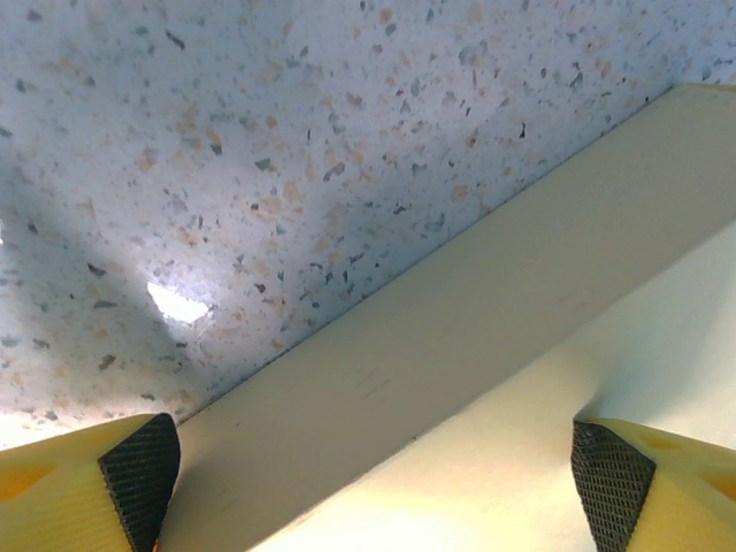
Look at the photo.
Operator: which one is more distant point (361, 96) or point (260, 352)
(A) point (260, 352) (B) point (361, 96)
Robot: (A) point (260, 352)
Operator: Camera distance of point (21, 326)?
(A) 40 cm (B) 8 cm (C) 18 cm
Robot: (B) 8 cm
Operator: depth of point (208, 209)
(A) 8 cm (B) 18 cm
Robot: (A) 8 cm
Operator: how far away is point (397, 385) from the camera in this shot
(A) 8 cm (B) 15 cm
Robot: (A) 8 cm
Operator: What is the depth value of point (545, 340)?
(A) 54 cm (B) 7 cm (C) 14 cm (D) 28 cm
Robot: (B) 7 cm
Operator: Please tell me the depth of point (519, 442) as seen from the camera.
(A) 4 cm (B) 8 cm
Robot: (B) 8 cm
